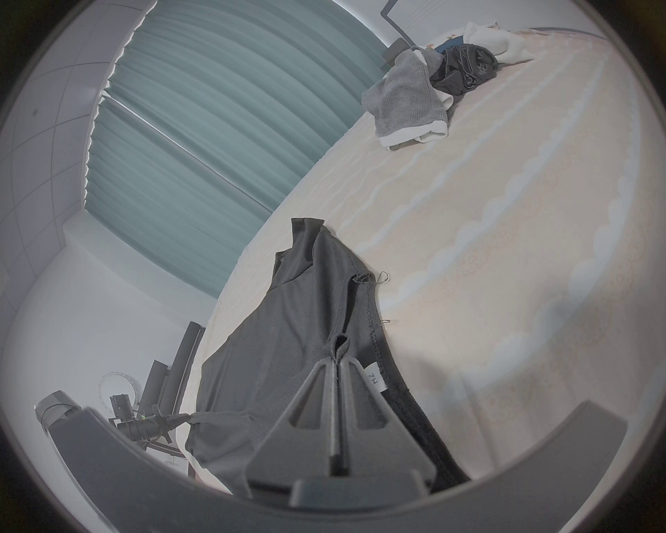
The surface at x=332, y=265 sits 21.2 cm from the camera.
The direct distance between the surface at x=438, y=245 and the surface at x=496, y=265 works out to 4.7 cm.
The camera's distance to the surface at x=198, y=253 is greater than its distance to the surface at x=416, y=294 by 171.2 cm.
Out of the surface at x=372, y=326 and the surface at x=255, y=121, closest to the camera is the surface at x=372, y=326.
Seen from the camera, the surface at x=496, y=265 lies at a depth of 8.5 cm.
